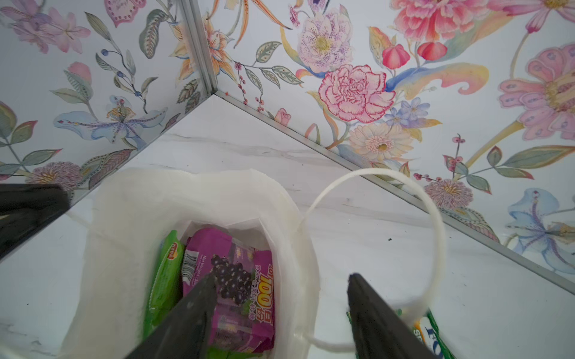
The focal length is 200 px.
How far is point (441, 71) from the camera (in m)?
0.33
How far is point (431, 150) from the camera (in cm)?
42.4
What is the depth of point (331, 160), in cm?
55.2
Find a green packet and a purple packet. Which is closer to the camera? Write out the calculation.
Green packet: pixel (164, 280), depth ≈ 24.7 cm
Purple packet: pixel (237, 280), depth ≈ 29.5 cm
Comparison: 24.7 < 29.5
Closer: green packet
